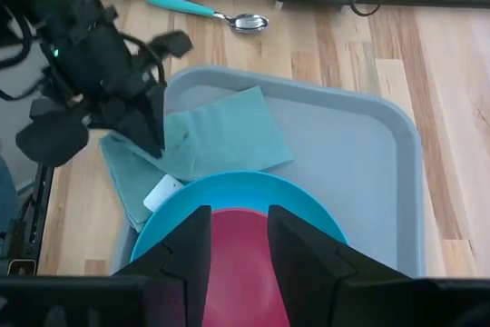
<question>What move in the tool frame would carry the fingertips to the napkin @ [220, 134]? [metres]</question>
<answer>Right by 0.001 m, down by 0.043 m, forward by 0.284 m.</answer>
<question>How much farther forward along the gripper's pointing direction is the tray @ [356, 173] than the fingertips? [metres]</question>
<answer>0.267 m.</answer>
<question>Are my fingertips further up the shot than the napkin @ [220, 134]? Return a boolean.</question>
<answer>False.</answer>
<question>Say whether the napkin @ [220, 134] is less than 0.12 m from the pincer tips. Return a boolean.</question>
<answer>False</answer>
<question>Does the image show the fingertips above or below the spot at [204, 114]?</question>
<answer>Below.</answer>
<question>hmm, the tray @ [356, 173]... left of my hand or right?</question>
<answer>Right.</answer>
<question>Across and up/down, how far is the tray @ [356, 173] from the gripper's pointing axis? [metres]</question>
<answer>Right by 0.182 m, down by 0.090 m.</answer>
